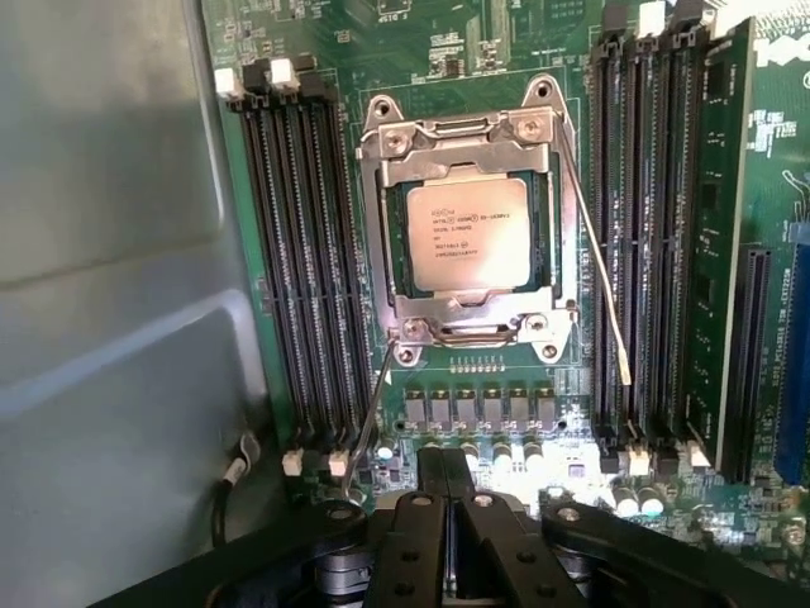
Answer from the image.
Question: Verify: width of the cpu > 9 cm? (yes/no)
Answer: no

Question: Say the depth of the cpu. (in cm) Number only.
Answer: 17.8

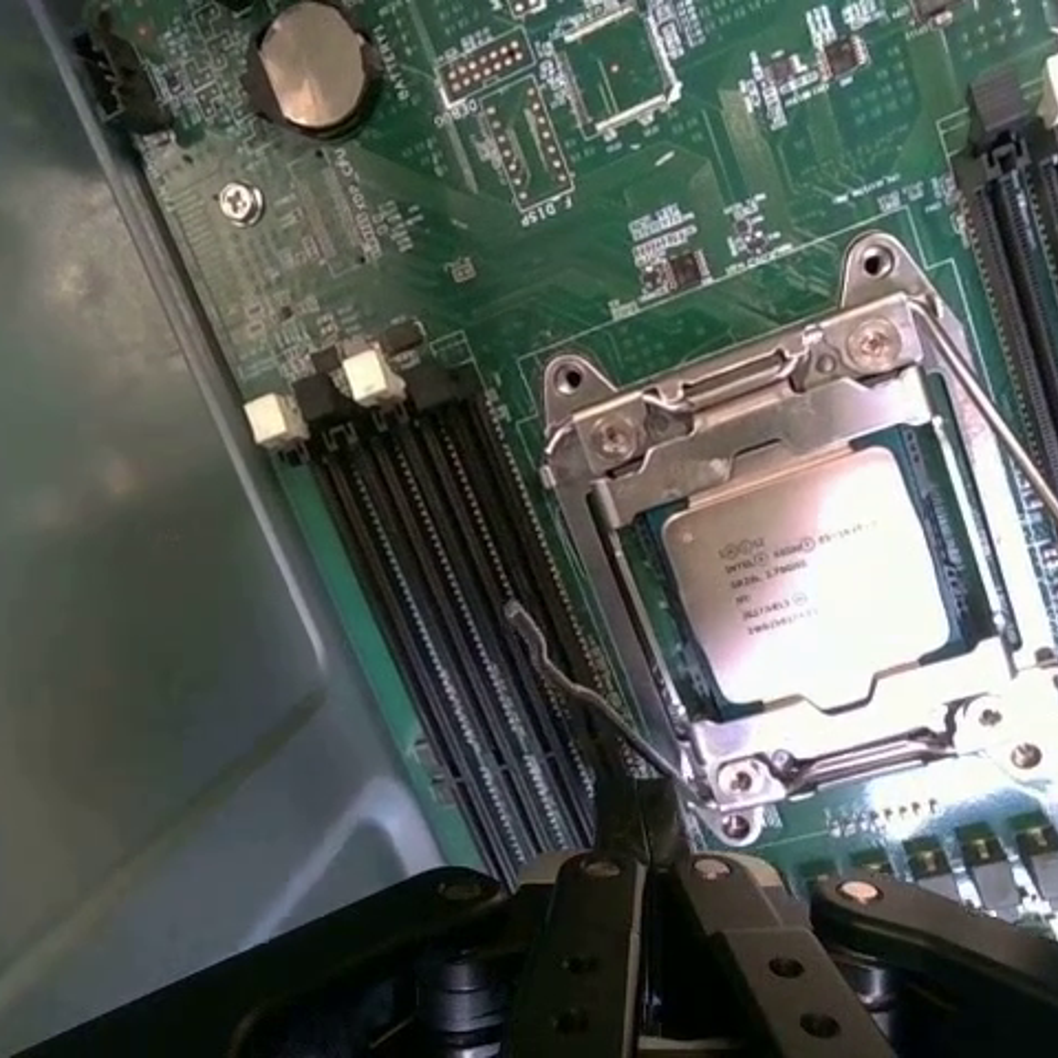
Question: Say the depth of the cpu. (in cm) Number only.
Answer: 15.3

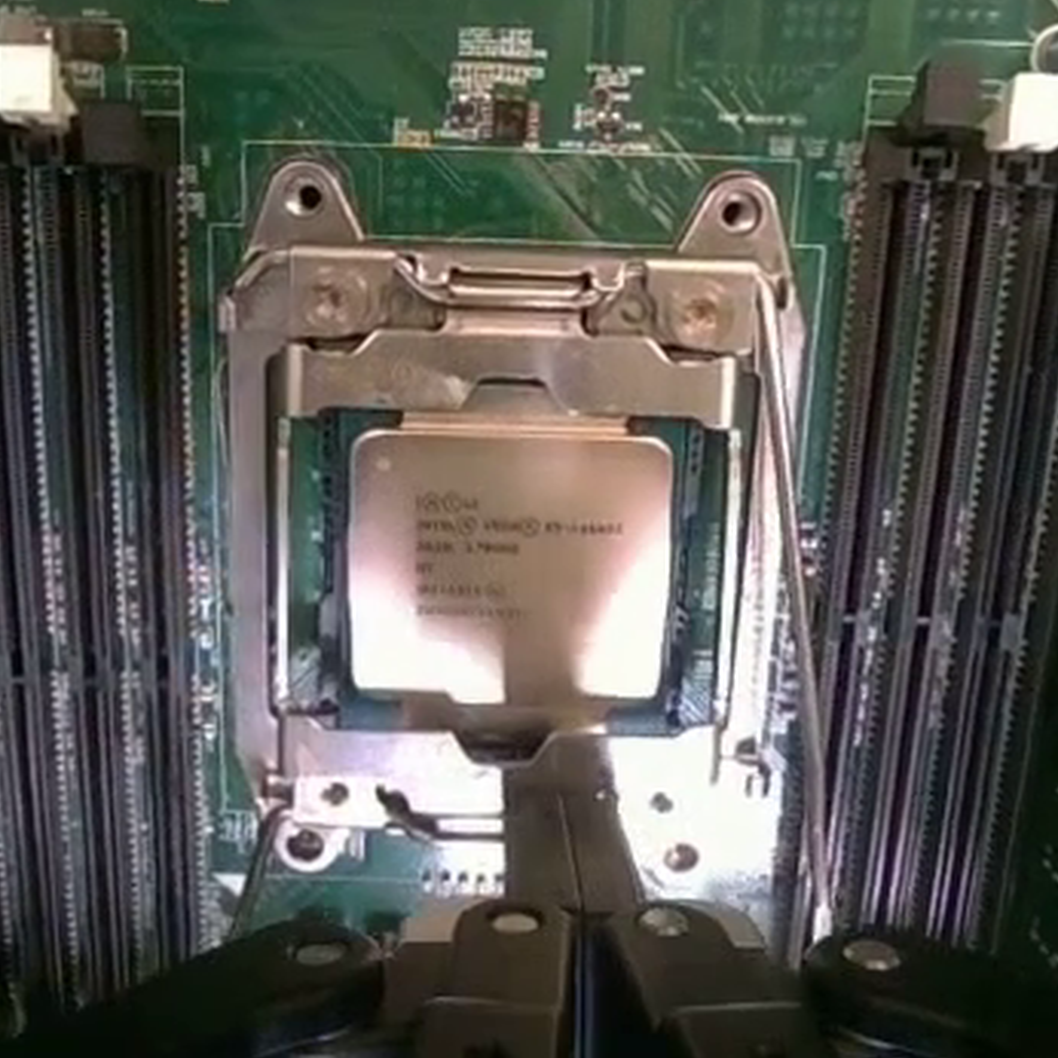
Question: Say the depth of the cpu. (in cm) Number only.
Answer: 16.0

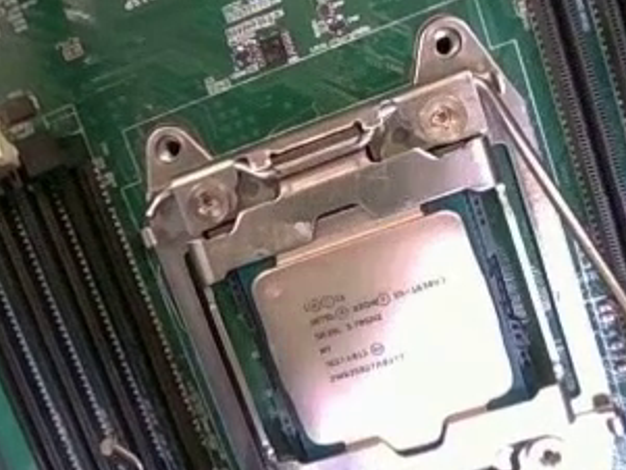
Question: Say the depth of the cpu. (in cm) Number only.
Answer: 15.9

